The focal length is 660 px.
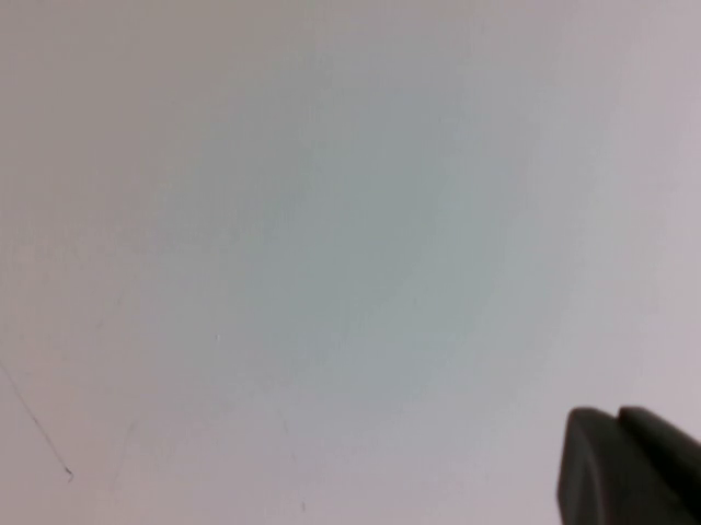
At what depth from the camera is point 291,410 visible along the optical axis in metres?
0.504

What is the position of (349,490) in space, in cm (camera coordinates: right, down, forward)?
(0.1, 16.5, 51.4)

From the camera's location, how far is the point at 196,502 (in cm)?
51.5

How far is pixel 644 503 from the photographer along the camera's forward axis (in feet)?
0.276

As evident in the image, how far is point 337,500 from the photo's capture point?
0.515m

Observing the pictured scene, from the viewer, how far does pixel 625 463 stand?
94mm

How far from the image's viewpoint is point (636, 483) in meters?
0.088

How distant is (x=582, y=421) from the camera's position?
11.0cm

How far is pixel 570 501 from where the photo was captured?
4.46 inches

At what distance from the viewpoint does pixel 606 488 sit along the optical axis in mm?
90
